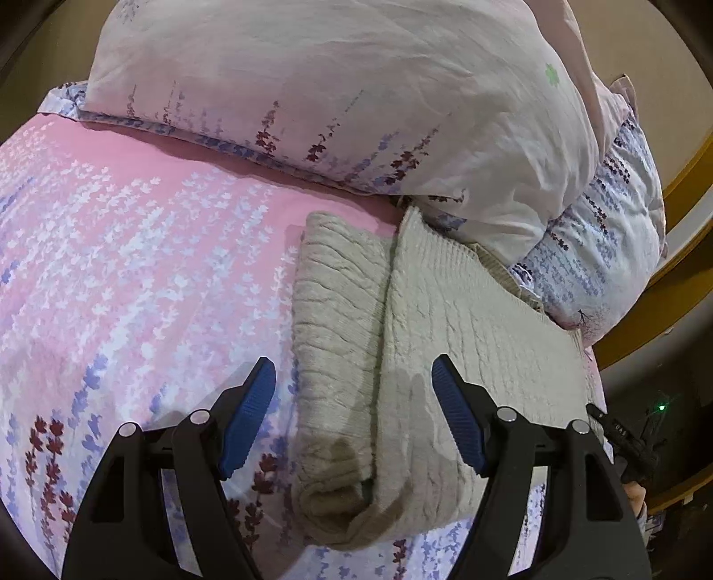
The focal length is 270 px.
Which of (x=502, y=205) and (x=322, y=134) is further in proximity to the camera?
(x=502, y=205)

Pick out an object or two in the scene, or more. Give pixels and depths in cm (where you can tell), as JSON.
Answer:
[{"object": "large pale floral pillow", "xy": [334, 89], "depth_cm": 12.7}, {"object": "beige cable-knit sweater", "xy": [446, 339]}, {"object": "bunched duvet", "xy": [602, 246]}, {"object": "pink floral bedsheet", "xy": [134, 268], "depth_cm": 10.0}]

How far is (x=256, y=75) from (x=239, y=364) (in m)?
0.153

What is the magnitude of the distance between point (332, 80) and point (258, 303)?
0.424 feet

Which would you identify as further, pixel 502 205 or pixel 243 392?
pixel 502 205

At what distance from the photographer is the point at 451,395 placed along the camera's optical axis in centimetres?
9.4

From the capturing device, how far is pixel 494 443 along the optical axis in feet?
0.212

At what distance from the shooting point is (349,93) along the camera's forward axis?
0.424 feet

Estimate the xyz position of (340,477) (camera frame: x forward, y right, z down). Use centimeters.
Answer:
(9.3, -0.6, 7.5)

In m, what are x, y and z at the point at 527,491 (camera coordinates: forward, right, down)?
(0.042, 0.041, 0.048)

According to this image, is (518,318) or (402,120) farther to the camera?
(518,318)

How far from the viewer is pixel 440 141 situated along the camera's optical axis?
161mm

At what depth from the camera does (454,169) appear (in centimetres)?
17.6

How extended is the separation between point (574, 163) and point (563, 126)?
52 mm

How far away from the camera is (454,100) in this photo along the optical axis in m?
0.133

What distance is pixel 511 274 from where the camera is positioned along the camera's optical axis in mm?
280

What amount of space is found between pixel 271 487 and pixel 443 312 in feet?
0.504

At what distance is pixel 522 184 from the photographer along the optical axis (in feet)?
0.605
